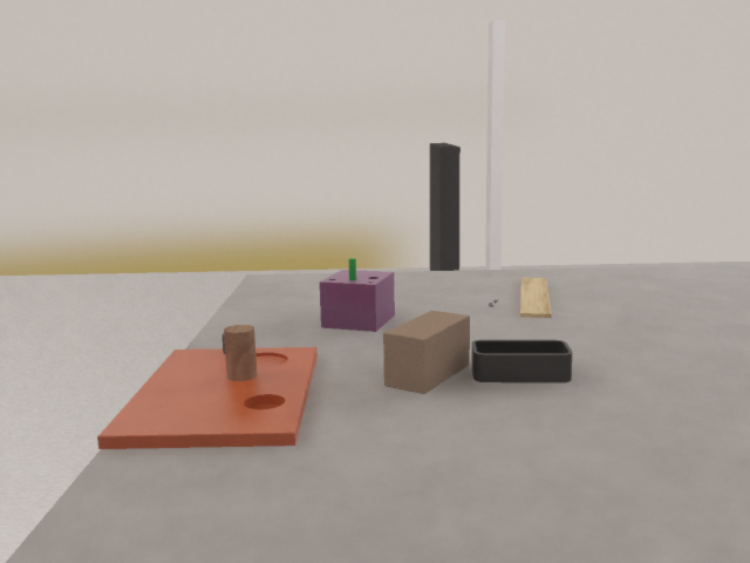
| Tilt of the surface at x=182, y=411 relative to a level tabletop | 0 degrees |
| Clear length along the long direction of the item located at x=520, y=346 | 0.077 m |
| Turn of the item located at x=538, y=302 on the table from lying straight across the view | 79 degrees |
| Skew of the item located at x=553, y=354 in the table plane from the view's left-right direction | 4 degrees |
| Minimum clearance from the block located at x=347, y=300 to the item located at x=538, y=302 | 0.141 m |
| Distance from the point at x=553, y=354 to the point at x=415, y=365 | 0.117 m |
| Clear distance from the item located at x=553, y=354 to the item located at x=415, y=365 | 0.005 m |
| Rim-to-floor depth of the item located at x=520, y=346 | 0.022 m |
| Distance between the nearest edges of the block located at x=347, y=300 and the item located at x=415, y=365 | 0.106 m |
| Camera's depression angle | 12 degrees |
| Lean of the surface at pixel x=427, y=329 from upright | 89 degrees |
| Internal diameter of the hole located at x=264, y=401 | 0.032 m |
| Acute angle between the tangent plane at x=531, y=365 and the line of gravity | 0 degrees |
